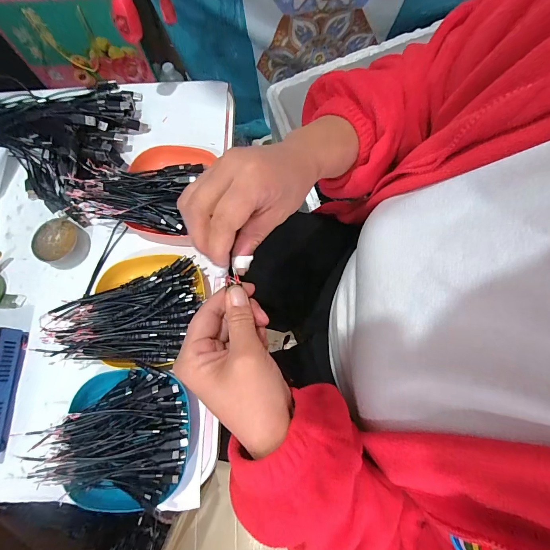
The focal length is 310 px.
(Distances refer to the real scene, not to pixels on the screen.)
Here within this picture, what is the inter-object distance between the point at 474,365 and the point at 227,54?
792 mm

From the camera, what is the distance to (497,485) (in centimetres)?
16.1

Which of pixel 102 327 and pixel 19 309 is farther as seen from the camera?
pixel 19 309

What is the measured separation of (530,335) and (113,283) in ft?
1.398

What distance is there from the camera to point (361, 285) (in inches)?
12.01

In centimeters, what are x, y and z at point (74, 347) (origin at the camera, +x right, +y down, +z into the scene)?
(-22.9, 8.3, 35.9)

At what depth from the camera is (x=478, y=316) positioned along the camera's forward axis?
0.197 meters

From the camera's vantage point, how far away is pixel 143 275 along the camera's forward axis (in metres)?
0.419

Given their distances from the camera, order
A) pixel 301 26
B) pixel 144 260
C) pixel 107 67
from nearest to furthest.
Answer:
pixel 144 260 < pixel 301 26 < pixel 107 67

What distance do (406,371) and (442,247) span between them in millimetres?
95

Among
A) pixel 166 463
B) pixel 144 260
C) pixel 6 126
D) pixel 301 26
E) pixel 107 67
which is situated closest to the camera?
pixel 166 463

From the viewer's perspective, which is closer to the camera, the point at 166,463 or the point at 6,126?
the point at 166,463

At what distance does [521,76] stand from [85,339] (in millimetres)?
451

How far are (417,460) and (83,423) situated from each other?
338 millimetres

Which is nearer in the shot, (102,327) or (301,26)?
(102,327)

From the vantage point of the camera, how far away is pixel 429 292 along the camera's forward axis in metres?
0.233

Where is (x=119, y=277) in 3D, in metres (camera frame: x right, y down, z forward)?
(-0.204, 0.003, 0.411)

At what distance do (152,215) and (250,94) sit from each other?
584 millimetres

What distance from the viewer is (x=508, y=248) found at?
190mm

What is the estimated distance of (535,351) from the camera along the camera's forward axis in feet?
0.545

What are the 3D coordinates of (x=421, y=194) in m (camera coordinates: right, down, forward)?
(0.117, -0.064, 0.251)

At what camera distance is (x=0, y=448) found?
36.0cm

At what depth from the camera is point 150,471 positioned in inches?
13.04
